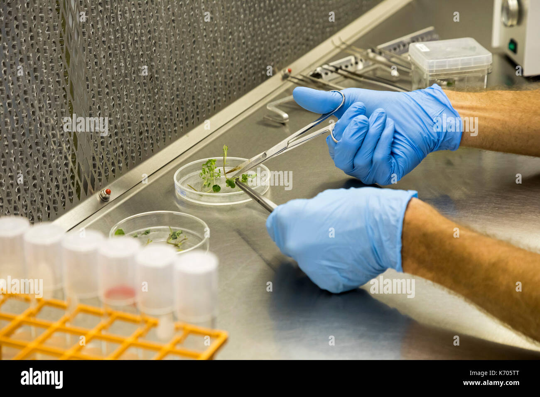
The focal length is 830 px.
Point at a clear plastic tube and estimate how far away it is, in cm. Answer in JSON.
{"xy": [157, 288], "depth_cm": 60.1}
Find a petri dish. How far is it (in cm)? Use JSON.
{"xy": [163, 229], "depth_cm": 74.4}
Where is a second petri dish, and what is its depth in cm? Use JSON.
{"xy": [226, 194], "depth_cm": 78.7}
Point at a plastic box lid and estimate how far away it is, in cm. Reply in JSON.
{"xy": [450, 55], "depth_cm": 94.4}
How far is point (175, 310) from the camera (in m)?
0.61
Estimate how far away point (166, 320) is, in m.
0.61
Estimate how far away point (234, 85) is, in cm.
95.3
